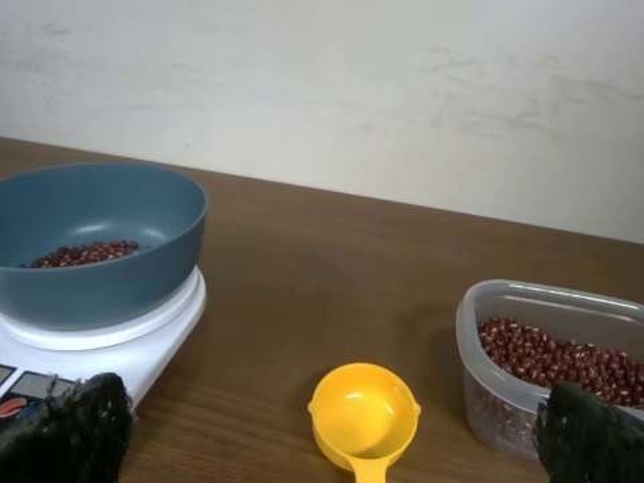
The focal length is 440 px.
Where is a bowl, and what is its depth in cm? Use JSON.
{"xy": [73, 205], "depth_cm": 36.6}
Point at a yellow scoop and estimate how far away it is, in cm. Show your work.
Location: (365, 409)
Edges: (317, 389), (405, 447)
Apparent size = √((405 − 317)² + (447 − 389)²) = 105 px
Actual size ≈ 6.6 cm
Distance = focal length × actual size ÷ apparent size = 440 × 6.6 ÷ 105 = 27.7 cm
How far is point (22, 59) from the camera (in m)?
0.63
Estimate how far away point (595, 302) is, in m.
0.32
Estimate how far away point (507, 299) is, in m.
0.32
